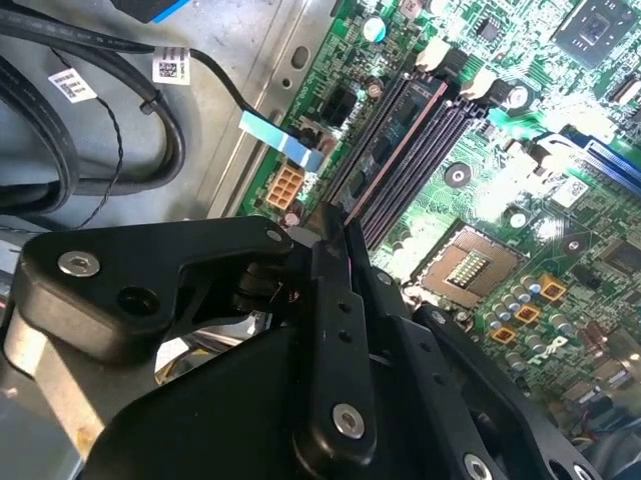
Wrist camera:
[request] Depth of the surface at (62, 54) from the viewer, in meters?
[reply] 0.158 meters
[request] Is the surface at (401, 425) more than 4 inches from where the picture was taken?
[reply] no
